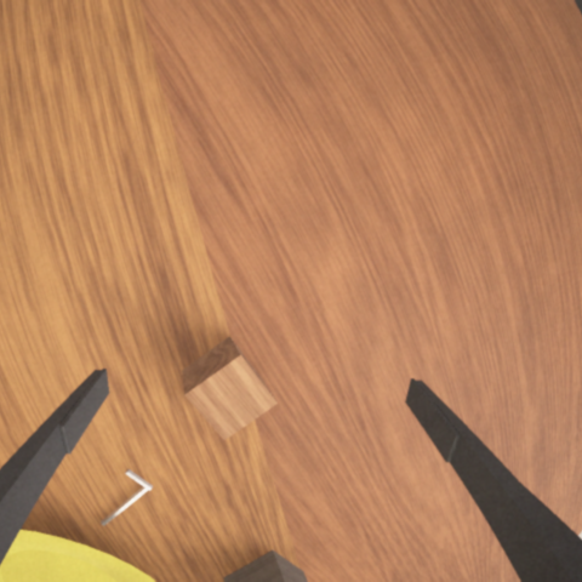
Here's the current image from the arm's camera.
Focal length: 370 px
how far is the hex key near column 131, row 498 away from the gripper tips about 11.1 cm
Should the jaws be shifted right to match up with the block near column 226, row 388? no
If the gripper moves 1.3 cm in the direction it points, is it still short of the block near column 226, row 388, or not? yes
